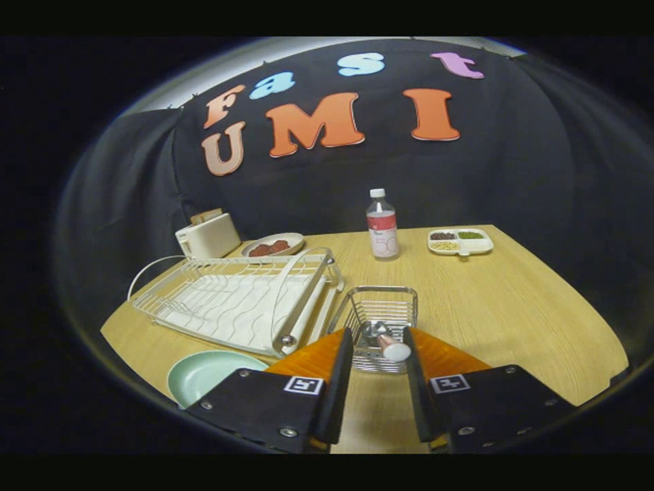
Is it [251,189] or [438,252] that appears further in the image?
[251,189]

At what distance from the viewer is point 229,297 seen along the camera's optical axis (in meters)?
0.426

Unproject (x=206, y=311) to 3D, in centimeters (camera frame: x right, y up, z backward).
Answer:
(-26.0, -12.5, -39.4)

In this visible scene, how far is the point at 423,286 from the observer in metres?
0.342

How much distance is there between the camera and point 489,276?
312mm

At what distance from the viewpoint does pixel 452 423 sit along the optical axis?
0.140 ft

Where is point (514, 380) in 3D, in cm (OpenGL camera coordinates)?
(7.2, -5.3, -5.0)

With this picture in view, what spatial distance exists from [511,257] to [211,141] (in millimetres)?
1062

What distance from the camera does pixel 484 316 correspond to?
23.5 cm

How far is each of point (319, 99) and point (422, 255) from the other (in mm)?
545

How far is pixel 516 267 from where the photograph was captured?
30.8 cm

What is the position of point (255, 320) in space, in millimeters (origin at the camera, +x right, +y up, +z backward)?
(-123, -118, -340)

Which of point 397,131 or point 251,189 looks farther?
point 251,189

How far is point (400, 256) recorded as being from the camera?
18.29 inches

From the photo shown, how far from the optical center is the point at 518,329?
0.187m

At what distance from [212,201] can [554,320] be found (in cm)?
109.2

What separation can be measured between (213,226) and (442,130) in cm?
74.4

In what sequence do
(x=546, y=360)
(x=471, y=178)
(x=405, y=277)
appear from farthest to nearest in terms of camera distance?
1. (x=471, y=178)
2. (x=405, y=277)
3. (x=546, y=360)

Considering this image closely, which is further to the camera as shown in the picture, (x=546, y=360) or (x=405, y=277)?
(x=405, y=277)

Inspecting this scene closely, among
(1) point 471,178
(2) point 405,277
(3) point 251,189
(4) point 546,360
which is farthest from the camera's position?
(3) point 251,189

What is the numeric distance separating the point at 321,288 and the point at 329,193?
37.8cm

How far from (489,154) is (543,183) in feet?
0.766

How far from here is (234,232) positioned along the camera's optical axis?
2.406 ft
